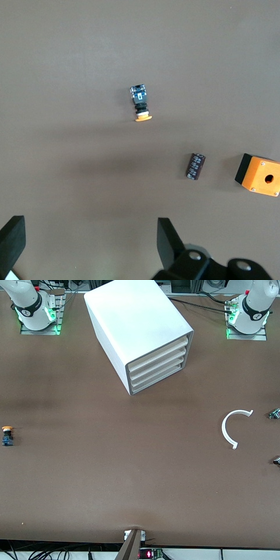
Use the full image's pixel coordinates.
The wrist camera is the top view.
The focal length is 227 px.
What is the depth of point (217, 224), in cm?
61.2
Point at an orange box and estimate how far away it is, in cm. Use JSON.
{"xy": [263, 174], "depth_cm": 51.4}
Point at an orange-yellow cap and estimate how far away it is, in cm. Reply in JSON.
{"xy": [143, 117], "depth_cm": 50.9}
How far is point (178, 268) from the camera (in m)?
0.097
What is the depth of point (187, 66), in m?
0.517
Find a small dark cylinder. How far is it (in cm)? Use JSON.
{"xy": [196, 166], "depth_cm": 54.5}
